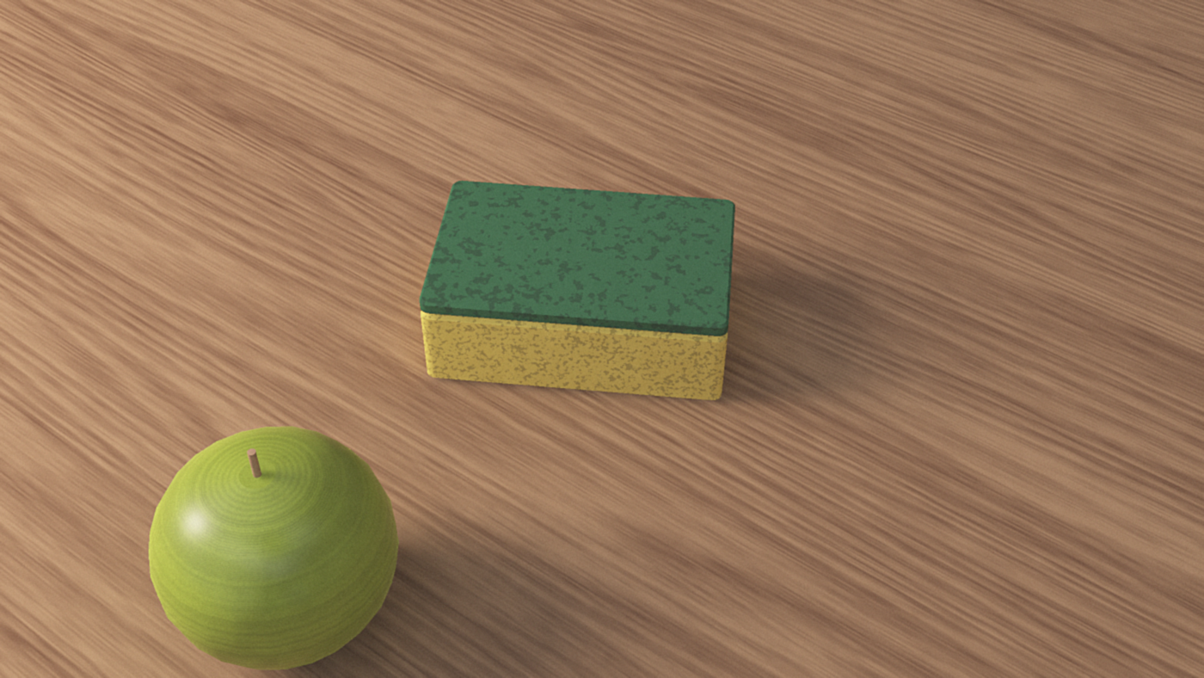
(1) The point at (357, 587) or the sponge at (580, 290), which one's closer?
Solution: The point at (357, 587)
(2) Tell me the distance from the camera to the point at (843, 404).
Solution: About 52.2 centimeters
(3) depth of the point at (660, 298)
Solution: About 50.3 centimeters
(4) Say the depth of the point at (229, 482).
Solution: About 40.5 centimeters
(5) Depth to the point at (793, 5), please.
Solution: About 72.4 centimeters
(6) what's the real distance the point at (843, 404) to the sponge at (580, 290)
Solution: About 10.9 centimeters
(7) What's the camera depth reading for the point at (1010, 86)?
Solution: About 67.3 centimeters
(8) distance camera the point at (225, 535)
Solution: About 39.6 centimeters
